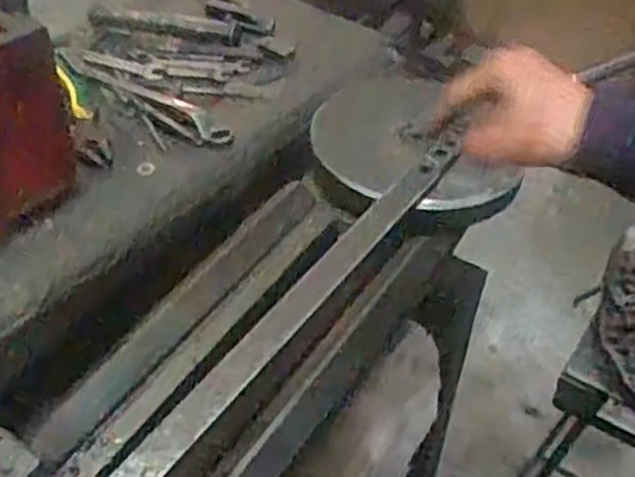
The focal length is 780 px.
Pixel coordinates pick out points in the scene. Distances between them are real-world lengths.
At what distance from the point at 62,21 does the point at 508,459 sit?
107.1cm

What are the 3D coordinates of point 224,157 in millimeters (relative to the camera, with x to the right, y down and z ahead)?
(-89, -78, 750)

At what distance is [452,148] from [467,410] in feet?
3.087

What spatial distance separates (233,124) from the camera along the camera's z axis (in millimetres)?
776

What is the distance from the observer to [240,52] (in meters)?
0.867

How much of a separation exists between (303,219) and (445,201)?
11.9cm

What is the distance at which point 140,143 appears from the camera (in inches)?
29.41

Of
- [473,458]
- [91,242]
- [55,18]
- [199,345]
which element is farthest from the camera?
[473,458]

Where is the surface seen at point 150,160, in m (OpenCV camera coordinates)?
(-0.159, -0.074, 0.736)

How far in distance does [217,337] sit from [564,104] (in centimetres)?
28.8

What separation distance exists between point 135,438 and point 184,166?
304mm

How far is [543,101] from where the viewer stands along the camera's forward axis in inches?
19.76

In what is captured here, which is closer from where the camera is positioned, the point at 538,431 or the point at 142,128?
the point at 142,128

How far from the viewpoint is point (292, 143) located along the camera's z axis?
0.727 m

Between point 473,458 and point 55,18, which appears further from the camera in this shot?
point 473,458

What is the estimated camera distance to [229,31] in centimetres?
89.8

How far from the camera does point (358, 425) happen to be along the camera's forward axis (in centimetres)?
65.5

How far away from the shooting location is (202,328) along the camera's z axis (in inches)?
22.65

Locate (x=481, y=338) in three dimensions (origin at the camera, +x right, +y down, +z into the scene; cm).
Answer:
(34.5, 21.1, 166.3)

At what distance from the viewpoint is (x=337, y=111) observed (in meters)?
0.755

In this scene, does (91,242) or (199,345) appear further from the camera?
(91,242)

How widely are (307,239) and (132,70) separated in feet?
1.071

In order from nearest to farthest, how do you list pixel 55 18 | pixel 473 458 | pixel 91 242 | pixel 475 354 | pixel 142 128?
pixel 91 242 → pixel 142 128 → pixel 55 18 → pixel 473 458 → pixel 475 354
